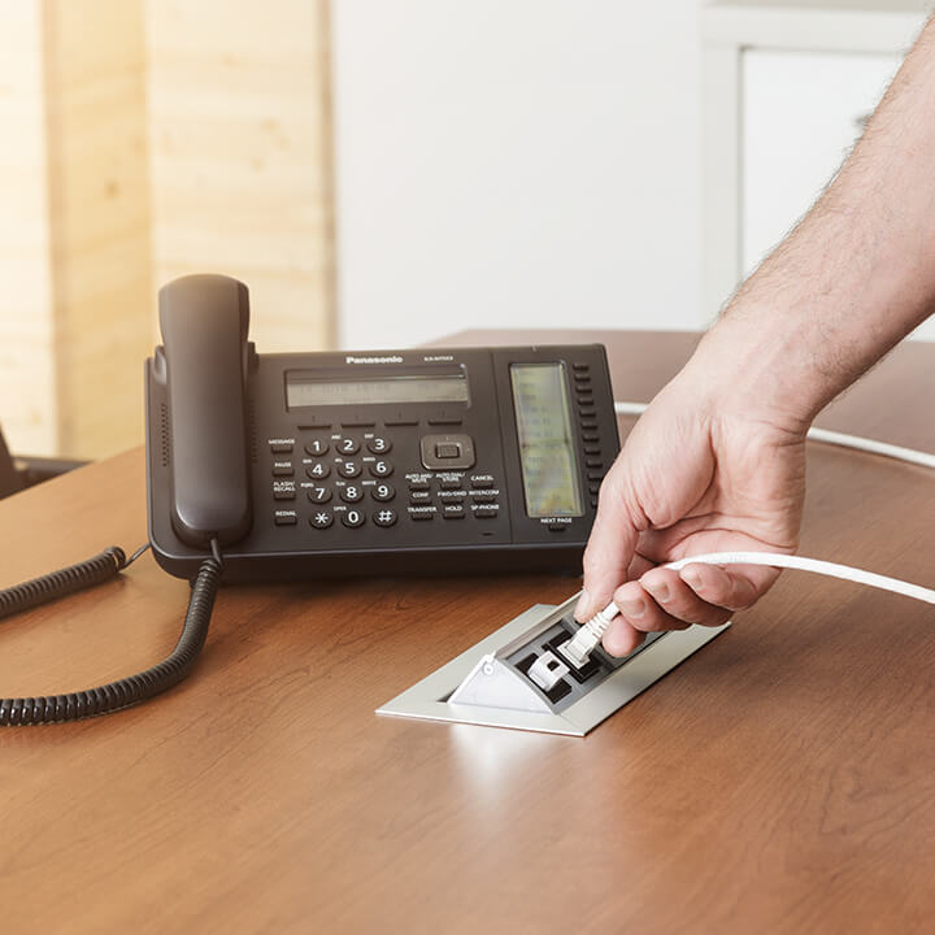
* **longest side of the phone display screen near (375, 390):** 0.10 m
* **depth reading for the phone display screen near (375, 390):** 1.29 m
